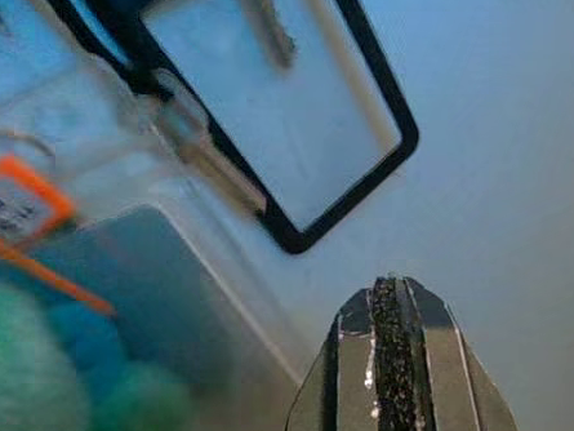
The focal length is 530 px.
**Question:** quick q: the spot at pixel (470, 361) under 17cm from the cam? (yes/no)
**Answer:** Yes

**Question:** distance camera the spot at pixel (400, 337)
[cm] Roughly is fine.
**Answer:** Approximately 8cm.

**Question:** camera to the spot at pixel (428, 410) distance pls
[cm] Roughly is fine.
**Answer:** Looks like 7cm.

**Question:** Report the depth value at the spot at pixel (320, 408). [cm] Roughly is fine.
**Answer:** I'd estimate 7cm.

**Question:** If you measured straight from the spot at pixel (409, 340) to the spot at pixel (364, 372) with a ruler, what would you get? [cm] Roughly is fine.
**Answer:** It's about 1cm.

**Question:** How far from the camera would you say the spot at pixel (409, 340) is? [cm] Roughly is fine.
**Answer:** Somewhere near 8cm.

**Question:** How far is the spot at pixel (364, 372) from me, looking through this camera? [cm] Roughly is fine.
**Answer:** It's roughly 8cm from the lens.

